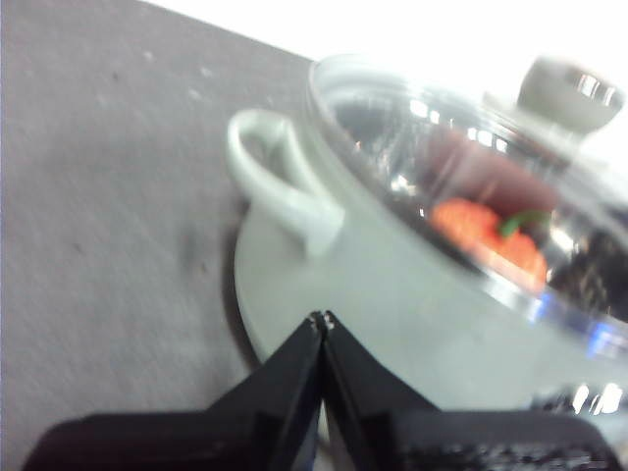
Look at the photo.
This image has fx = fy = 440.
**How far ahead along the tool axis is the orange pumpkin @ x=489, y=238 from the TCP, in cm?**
17.7 centimetres

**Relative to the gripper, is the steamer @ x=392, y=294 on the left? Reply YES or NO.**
NO

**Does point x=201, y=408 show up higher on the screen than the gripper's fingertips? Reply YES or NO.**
NO

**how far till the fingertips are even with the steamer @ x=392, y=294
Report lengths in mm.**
43 millimetres

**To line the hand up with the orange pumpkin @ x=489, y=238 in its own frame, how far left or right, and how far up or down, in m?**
right 0.117 metres, down 0.040 metres

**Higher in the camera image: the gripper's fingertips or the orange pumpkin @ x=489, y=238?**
the orange pumpkin @ x=489, y=238

